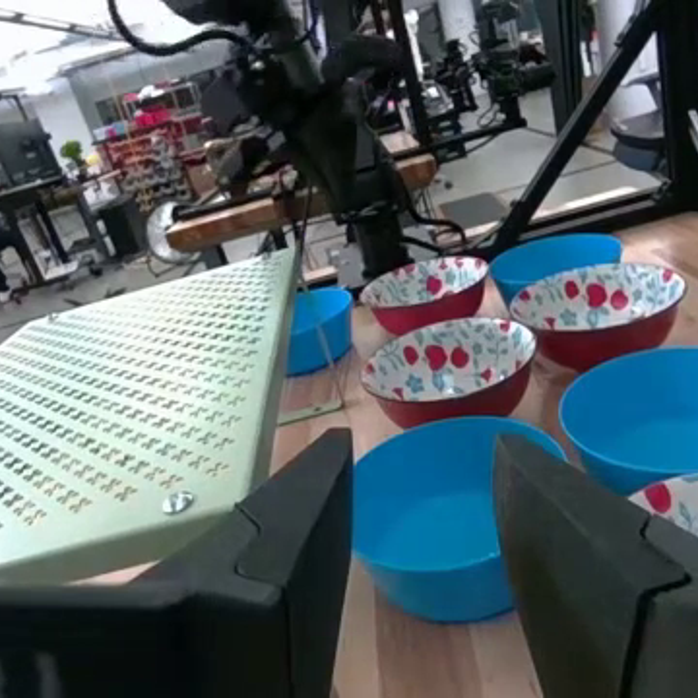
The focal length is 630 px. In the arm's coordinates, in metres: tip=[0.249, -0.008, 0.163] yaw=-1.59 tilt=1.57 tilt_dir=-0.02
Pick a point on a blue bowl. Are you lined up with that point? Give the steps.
Blue bowl: at (429, 508)
Spot straight below the gripper: (480, 631)
Error right in the image: about -0.021 m
Error up in the image: about 0.223 m
Image right, in the arm's axes = (cos(yaw), sin(yaw)) = (cos(-1.59), sin(-1.59)) = (-0.019, -1.000)
Image up, in the arm's axes = (-sin(yaw), cos(yaw)) = (1.000, -0.019)
Move = error right * image right + error up * image up = -0.021 * (-0.019, -1.000) + 0.223 * (1.000, -0.019) = (0.223, 0.017) m
Goal = tip + move = (0.249, -0.008) + (0.223, 0.017) = (0.472, 0.009) m
Distance to move = sqrt(0.223^2 + 0.017^2) = 0.224 m
Lined up (within 0.02 m)? 0.224 >= 0.02, so no
